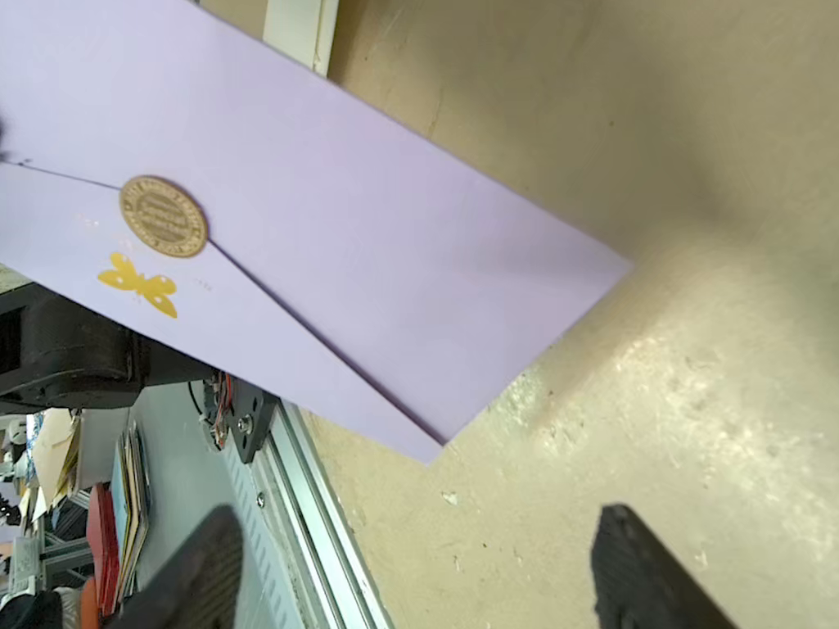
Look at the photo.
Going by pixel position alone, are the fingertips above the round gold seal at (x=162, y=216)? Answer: No
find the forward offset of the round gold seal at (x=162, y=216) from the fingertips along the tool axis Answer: 0.074 m
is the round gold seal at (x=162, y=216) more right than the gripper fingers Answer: No
